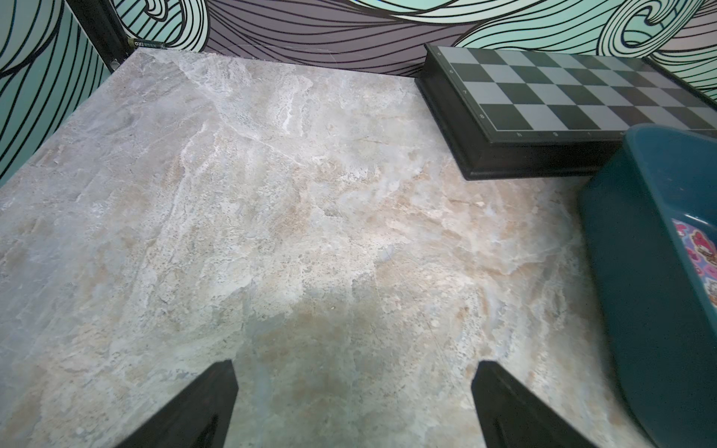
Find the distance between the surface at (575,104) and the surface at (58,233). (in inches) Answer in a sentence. The segment joining the surface at (575,104) and the surface at (58,233) has a length of 19.0 in.
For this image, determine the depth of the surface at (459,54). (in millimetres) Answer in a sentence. The distance from the camera to the surface at (459,54) is 319 mm.
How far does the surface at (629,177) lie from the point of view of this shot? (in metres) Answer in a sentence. Along the camera's viewing axis, the surface at (629,177) is 0.180 m out.
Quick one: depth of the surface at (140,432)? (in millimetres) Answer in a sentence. Seen from the camera, the surface at (140,432) lies at a depth of 63 mm.
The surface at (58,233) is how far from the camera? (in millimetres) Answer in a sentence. The camera is separated from the surface at (58,233) by 181 mm.
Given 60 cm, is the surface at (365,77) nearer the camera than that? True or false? True
